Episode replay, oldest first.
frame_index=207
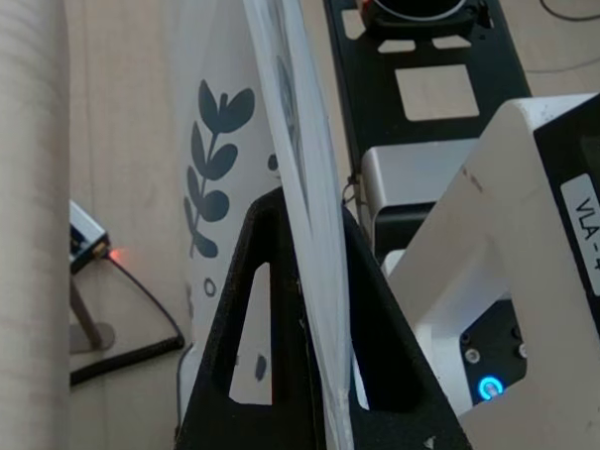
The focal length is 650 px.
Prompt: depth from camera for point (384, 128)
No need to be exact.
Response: 517mm

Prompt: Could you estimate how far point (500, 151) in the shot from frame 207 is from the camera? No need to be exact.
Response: 270mm

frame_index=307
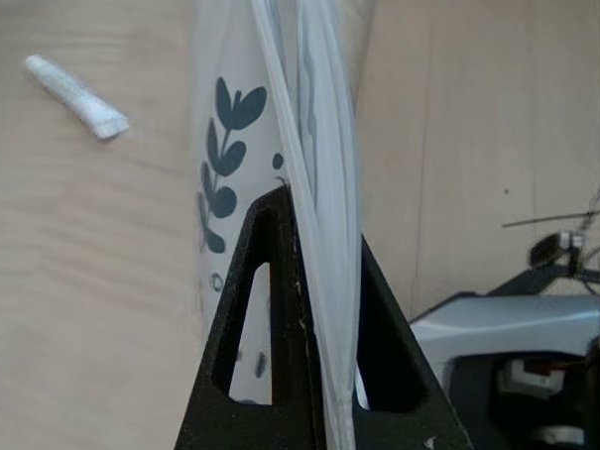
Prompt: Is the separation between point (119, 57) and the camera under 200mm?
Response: no

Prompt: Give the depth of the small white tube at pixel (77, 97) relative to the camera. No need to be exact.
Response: 333mm

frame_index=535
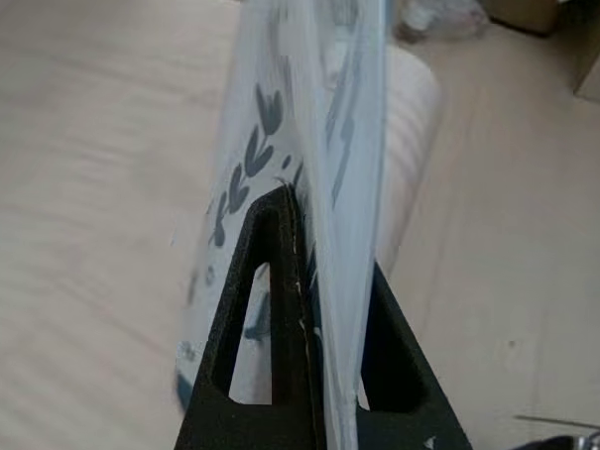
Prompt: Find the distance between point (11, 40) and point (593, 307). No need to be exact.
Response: 1156mm

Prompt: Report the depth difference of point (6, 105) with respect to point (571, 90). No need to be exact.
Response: -1253mm

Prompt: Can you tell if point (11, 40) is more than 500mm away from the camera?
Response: no

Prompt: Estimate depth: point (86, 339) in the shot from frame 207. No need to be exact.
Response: 1005mm

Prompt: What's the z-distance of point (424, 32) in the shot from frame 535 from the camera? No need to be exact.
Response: 1698mm

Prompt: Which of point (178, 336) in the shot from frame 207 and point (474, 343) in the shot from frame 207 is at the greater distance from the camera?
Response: point (178, 336) in the shot from frame 207

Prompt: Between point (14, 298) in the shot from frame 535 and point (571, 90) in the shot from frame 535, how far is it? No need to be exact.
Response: 1556mm

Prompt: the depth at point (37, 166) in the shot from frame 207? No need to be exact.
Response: 308mm

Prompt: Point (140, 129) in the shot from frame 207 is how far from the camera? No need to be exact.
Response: 1211mm

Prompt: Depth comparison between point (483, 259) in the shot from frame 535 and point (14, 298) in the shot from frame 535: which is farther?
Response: point (483, 259) in the shot from frame 535

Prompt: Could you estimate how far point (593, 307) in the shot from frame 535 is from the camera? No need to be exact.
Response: 1242mm

